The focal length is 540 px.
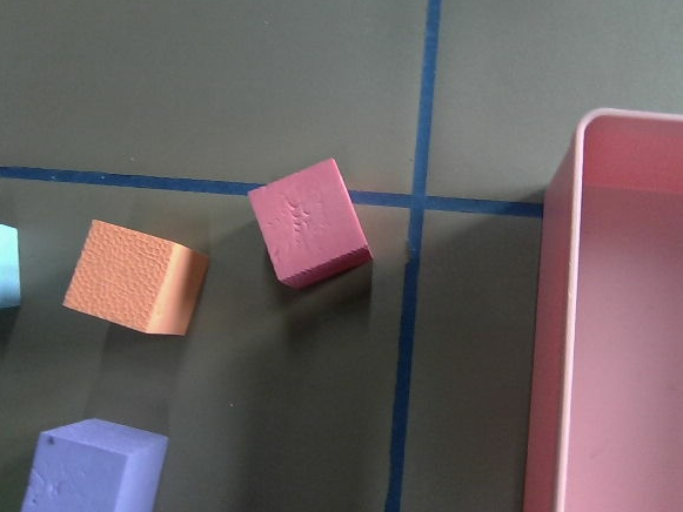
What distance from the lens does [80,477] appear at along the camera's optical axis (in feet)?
1.098

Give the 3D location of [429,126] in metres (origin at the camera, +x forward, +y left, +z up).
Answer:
(0.400, -0.065, 0.096)

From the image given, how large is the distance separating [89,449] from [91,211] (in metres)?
0.181

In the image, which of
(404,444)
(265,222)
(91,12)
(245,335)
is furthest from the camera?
(91,12)

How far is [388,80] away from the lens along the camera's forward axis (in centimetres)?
40.9

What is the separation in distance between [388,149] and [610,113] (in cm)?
15.9

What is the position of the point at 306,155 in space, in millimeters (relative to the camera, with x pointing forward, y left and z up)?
(409, 27, 76)

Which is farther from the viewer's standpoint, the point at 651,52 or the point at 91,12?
the point at 91,12

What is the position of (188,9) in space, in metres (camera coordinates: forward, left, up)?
(0.438, 0.124, 0.200)

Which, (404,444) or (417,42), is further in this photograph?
(417,42)

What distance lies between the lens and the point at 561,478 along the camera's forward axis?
26.3 centimetres

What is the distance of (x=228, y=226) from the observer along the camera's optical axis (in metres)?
0.408

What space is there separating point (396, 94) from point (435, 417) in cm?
23.5

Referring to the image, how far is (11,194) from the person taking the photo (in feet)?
1.428

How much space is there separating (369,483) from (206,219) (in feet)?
0.730

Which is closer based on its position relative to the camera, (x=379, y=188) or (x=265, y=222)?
(x=265, y=222)

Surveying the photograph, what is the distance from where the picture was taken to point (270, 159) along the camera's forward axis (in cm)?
41.2

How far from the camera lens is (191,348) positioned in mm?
398

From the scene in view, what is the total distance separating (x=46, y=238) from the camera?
0.426 metres

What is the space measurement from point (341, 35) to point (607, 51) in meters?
0.196

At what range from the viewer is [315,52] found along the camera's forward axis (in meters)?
0.419

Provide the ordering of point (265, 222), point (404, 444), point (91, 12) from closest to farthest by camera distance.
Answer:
point (265, 222) < point (404, 444) < point (91, 12)

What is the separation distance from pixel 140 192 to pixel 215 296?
0.104m
